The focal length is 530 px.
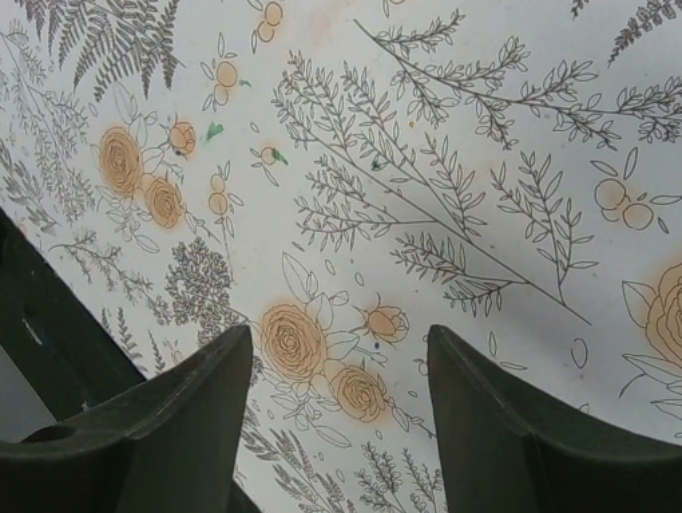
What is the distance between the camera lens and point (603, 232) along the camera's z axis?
0.167 meters

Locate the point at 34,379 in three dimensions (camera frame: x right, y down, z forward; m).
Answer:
(-0.253, 0.102, 0.428)

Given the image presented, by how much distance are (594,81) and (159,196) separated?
21.8cm

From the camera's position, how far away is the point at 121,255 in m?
0.319

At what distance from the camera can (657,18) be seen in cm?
14.9

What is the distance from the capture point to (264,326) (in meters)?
0.262

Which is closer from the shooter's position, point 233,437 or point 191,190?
point 233,437

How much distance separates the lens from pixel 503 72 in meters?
0.175

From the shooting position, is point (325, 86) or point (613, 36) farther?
point (325, 86)

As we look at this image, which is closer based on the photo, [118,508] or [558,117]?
[118,508]

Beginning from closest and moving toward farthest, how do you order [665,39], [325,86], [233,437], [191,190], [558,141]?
[233,437]
[665,39]
[558,141]
[325,86]
[191,190]

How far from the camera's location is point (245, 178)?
0.817ft

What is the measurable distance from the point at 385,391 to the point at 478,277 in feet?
0.227

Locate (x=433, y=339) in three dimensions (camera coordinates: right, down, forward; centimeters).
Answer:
(2.5, 2.2, 14.0)

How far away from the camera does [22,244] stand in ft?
1.286

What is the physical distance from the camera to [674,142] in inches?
5.99

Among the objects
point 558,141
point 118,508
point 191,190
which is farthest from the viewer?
point 191,190

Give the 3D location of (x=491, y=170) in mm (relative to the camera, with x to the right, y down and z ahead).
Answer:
(52, -30, 183)

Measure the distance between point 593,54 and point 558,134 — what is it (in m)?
0.025

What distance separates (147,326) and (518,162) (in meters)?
0.239

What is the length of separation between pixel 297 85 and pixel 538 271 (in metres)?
0.123

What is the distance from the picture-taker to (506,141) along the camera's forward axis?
7.04 inches
